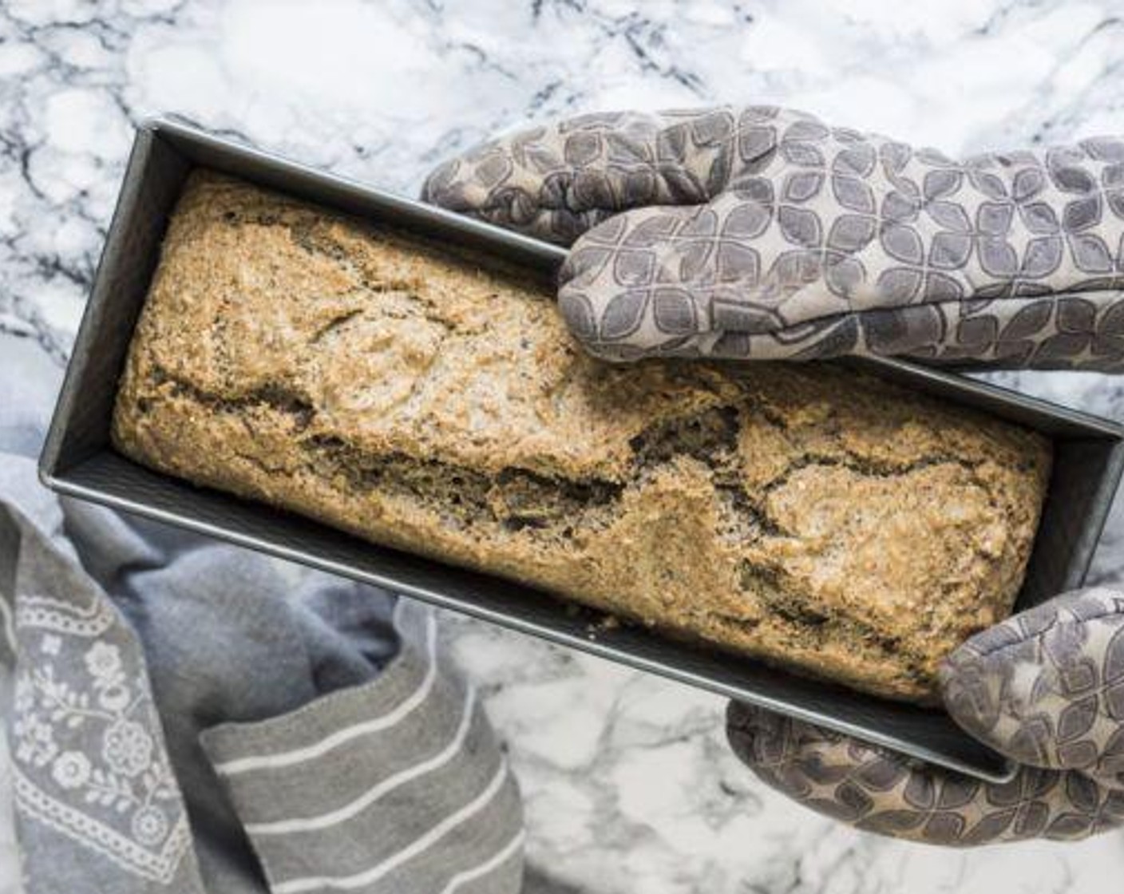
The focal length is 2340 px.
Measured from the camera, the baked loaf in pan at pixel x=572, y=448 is 26.3 inches away.
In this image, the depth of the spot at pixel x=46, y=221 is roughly 31.6 inches.
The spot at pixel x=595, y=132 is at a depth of 27.4 inches.
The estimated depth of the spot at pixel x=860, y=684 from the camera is 27.6 inches.
